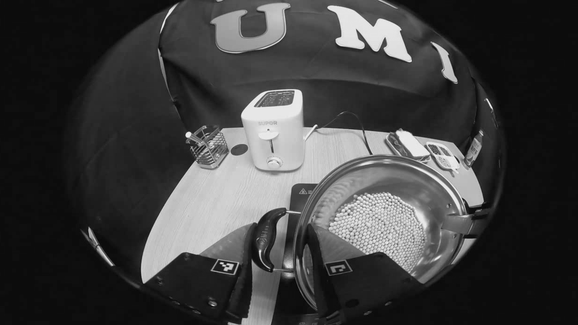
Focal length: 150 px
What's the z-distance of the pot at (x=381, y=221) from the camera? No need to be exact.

0.18 m

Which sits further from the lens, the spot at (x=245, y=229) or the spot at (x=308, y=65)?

The spot at (x=308, y=65)

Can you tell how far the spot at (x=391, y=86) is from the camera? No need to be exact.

0.41 m

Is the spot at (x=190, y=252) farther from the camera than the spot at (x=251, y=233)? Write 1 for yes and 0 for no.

1

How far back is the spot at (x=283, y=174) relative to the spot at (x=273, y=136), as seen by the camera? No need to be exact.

0.08 m

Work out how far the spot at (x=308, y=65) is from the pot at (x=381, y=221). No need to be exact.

0.53 m

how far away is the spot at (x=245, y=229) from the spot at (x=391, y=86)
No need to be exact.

0.67 m

